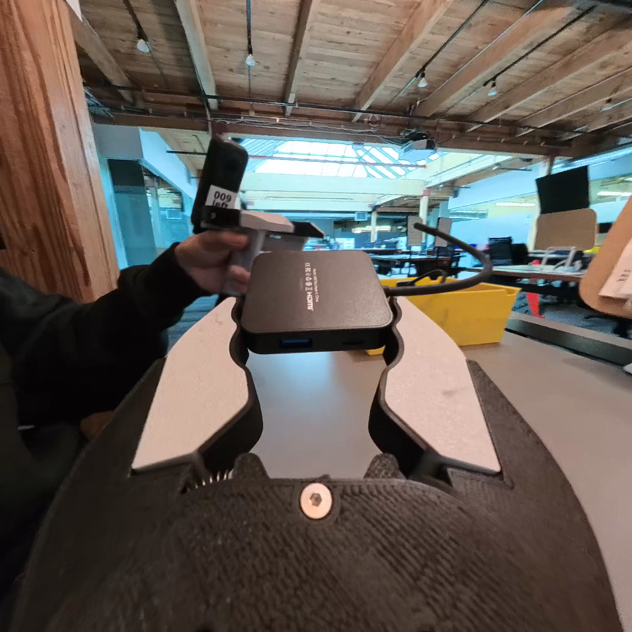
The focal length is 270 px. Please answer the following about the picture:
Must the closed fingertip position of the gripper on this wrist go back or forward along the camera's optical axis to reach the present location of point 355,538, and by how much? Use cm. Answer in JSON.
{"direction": "back", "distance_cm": 9.9}

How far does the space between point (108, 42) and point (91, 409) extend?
5258mm

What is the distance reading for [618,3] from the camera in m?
2.398

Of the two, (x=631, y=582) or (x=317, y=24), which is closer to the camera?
(x=631, y=582)

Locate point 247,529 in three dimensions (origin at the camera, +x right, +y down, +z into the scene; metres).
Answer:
(-0.012, 0.037, 0.046)

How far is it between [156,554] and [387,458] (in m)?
0.046

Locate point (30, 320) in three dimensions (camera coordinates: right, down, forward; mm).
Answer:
(-338, 5, 313)

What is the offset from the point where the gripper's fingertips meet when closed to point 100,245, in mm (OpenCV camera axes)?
(-569, -177, 556)

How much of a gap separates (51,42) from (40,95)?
0.438 feet

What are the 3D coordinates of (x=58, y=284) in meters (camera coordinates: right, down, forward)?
(-0.607, -0.075, 0.624)

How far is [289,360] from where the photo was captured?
1.398 ft

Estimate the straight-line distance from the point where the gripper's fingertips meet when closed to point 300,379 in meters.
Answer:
0.240

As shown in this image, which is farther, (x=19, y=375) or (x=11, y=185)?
(x=11, y=185)

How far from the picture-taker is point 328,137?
16.138 feet

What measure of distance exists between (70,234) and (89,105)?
5.077 m

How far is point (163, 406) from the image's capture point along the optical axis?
0.237 ft

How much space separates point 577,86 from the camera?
4.399 m

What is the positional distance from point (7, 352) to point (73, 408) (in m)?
0.092

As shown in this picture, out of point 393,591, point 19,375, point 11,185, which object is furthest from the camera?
point 11,185

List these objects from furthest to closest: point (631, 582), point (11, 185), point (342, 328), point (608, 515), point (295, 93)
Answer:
1. point (295, 93)
2. point (11, 185)
3. point (608, 515)
4. point (631, 582)
5. point (342, 328)

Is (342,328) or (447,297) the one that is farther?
(447,297)

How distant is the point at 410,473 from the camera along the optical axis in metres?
0.069

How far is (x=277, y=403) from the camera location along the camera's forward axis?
0.309 m

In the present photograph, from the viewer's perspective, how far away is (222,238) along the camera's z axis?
0.279 m

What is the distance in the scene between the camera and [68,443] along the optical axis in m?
0.271

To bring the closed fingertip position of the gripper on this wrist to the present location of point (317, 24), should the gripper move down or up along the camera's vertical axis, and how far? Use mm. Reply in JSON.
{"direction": "up", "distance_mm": 3402}

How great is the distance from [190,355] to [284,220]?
187 millimetres
